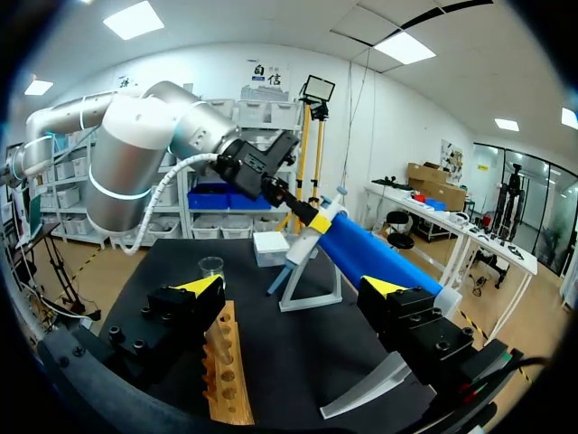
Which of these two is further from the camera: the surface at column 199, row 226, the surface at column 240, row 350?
surface at column 199, row 226
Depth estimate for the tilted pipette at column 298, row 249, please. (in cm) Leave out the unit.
31.2
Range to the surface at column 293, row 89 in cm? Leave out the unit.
208.9
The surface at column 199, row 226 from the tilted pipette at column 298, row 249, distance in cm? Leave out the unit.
189.0
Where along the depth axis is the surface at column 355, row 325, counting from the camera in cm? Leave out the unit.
37.6
